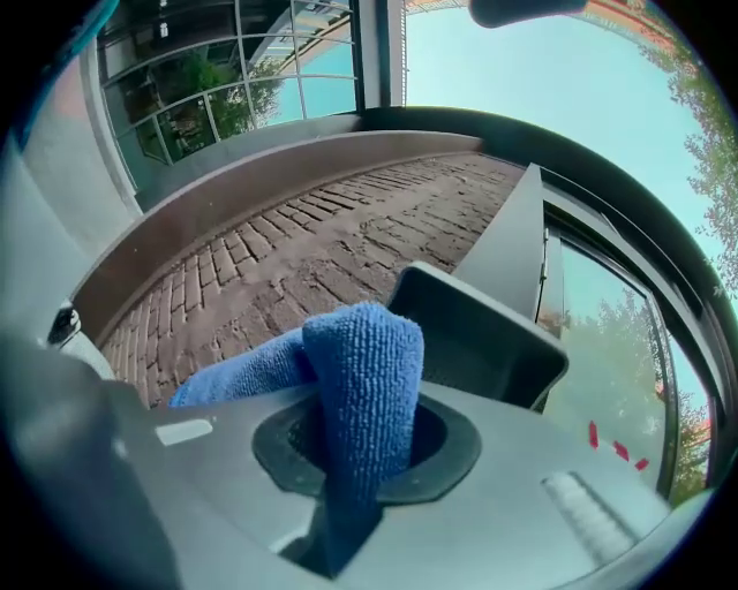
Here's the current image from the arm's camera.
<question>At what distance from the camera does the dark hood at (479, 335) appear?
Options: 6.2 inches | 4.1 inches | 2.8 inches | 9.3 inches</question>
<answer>4.1 inches</answer>
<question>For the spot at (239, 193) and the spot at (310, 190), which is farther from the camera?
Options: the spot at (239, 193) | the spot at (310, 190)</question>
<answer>the spot at (310, 190)</answer>
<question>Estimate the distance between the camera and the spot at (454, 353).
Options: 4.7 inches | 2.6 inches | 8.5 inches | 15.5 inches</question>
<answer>4.7 inches</answer>
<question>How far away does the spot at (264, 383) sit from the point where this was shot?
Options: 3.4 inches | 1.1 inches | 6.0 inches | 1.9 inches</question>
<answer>3.4 inches</answer>
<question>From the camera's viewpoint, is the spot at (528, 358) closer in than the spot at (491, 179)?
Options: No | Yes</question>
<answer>Yes</answer>
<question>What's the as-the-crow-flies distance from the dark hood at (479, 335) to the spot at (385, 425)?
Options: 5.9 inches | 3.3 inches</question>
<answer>3.3 inches</answer>
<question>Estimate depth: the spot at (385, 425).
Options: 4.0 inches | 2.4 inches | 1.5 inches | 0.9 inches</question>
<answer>2.4 inches</answer>
